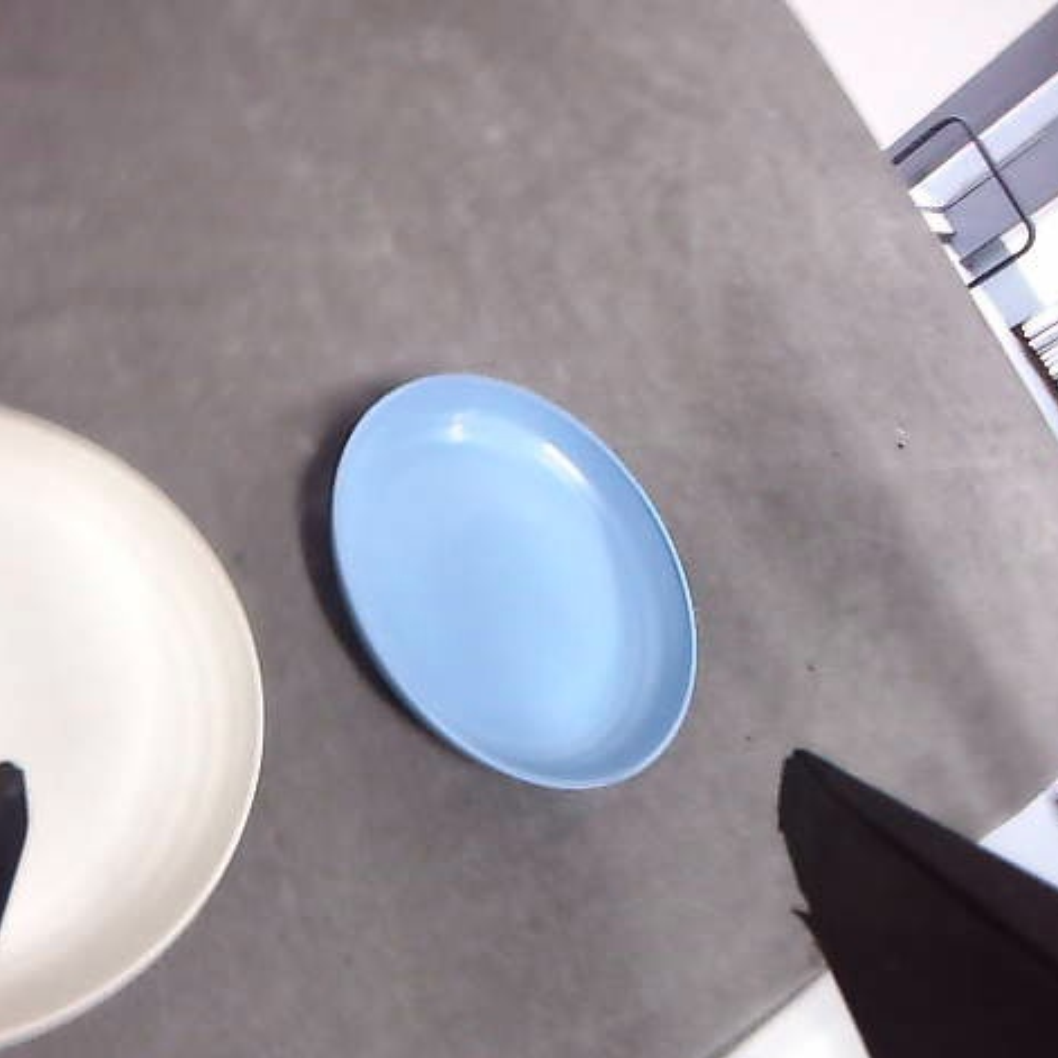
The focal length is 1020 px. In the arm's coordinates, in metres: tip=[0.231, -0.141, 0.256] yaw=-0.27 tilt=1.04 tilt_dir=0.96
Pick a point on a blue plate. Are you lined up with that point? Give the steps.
Blue plate: at (513, 578)
Where the gripper would land if lowered vertically: (15, 1039)
Error right in the image ≈ 0.183 m
Error up in the image ≈ 0.207 m
Image right, in the arm's axes = (cos(yaw), sin(yaw)) = (cos(-0.27), sin(-0.27)) = (0.964, -0.267)
Image up, in the arm's axes = (-sin(yaw), cos(yaw)) = (0.267, 0.964)
Move = error right × image right + error up × image up = 0.183 × (0.964, -0.267) + 0.207 × (0.267, 0.964) = (0.232, 0.151) m
Goal = tip + move = (0.231, -0.141) + (0.232, 0.151) = (0.463, 0.010) m
Distance to move = √(0.232² + 0.151²) = 0.277 m
Lined up (within 0.02 m)? 0.277 ≥ 0.02, so no
